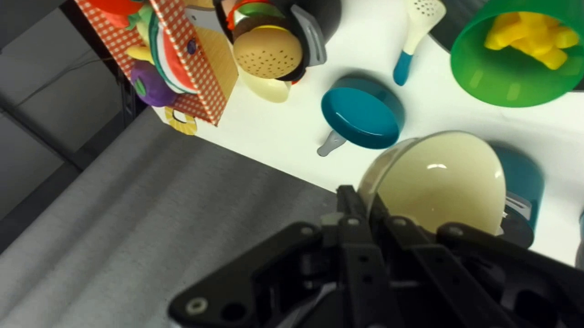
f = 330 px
### Point to a green cup.
(506,86)

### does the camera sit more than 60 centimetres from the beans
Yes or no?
I don't see any beans in this image.

### Give me the difference in range between pixel (45,142) and pixel (192,64), the first being farther. Tell me briefly.
Pixel (45,142) sits 175.7 centimetres further back.

